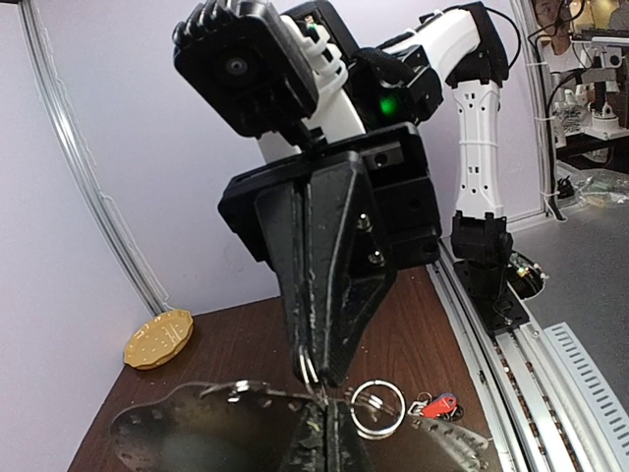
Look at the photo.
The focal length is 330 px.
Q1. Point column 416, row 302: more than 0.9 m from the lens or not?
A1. nope

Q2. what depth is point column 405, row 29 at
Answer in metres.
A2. 0.507 m from the camera.

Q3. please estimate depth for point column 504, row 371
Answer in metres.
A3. Point column 504, row 371 sits about 0.368 m away.

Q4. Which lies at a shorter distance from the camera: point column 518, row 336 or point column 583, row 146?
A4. Point column 518, row 336, it seems.

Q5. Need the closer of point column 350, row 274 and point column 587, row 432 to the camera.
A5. Looks like point column 350, row 274.

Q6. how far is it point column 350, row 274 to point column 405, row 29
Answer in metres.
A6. Around 0.564 m, point to point.

